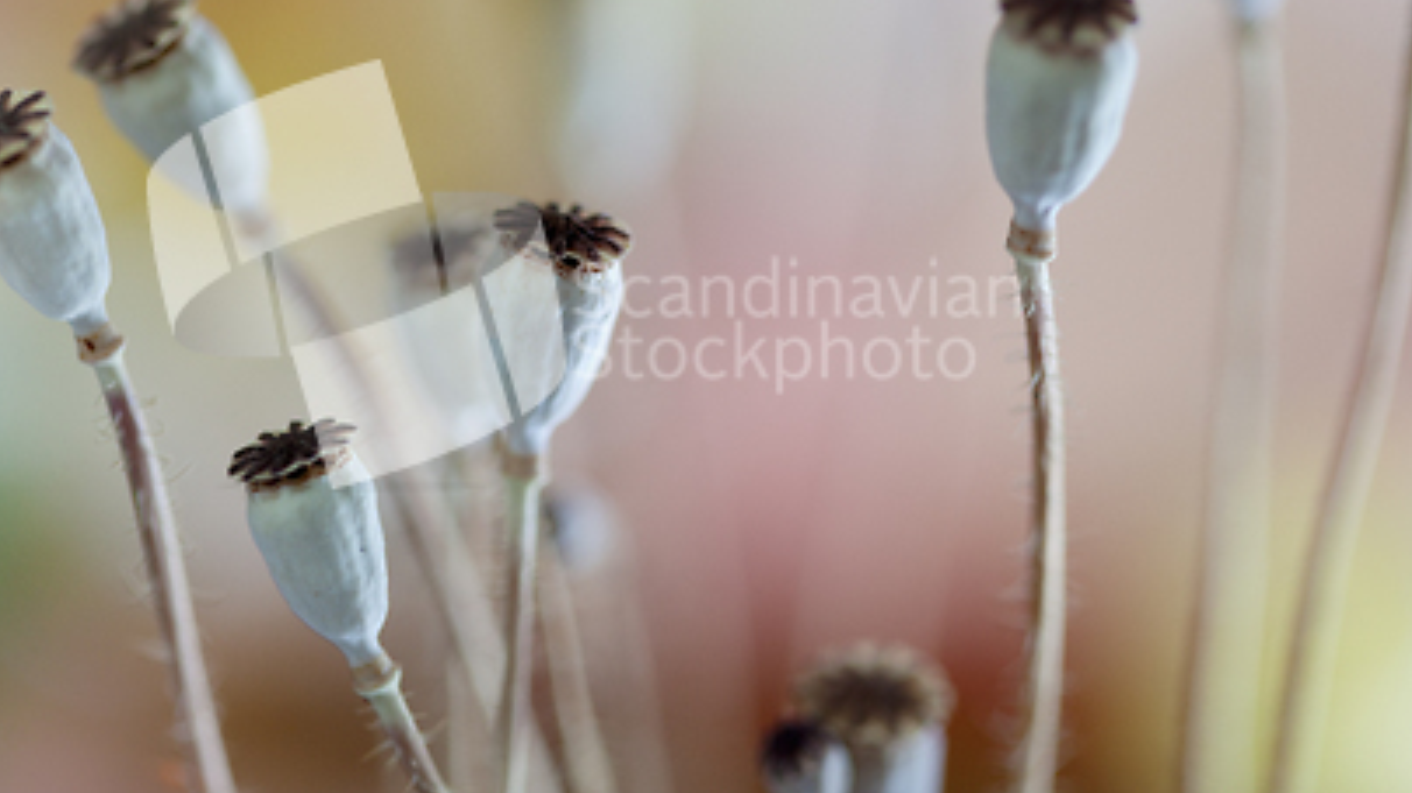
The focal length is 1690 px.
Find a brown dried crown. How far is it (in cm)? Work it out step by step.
Location: (875, 696)
Opposite edges: (795, 696), (952, 693)
Apparent size = √((952 − 795)² + (696 − 693)²) = 157 px
Real size ≈ 1.2 cm
Distance = focal length × real size ÷ apparent size = 1690 × 1.2 ÷ 157 = 12.9 cm
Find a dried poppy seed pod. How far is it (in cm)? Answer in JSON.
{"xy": [1057, 96], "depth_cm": 11.3}
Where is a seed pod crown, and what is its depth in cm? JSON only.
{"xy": [567, 239], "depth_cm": 11.6}
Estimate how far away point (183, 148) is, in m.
0.130
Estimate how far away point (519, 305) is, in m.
0.116
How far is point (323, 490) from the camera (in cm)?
11.5
